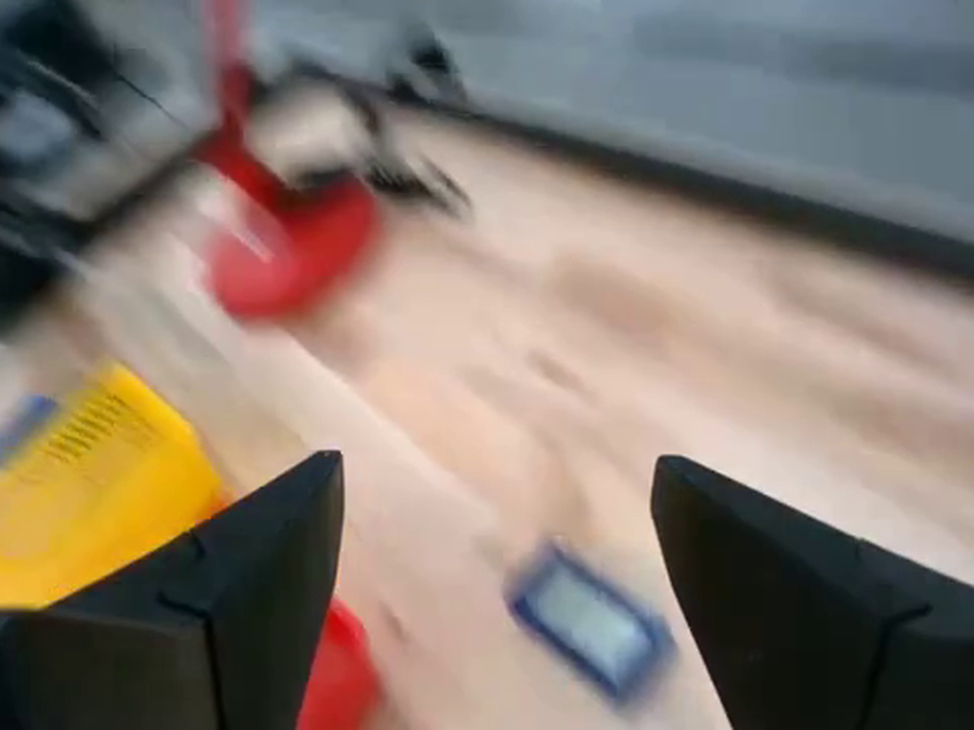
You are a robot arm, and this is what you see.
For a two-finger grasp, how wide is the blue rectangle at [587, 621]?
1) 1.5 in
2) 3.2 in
1)
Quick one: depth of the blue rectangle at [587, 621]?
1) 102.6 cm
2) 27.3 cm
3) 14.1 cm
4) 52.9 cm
2)
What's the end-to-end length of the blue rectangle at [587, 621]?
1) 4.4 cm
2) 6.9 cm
2)
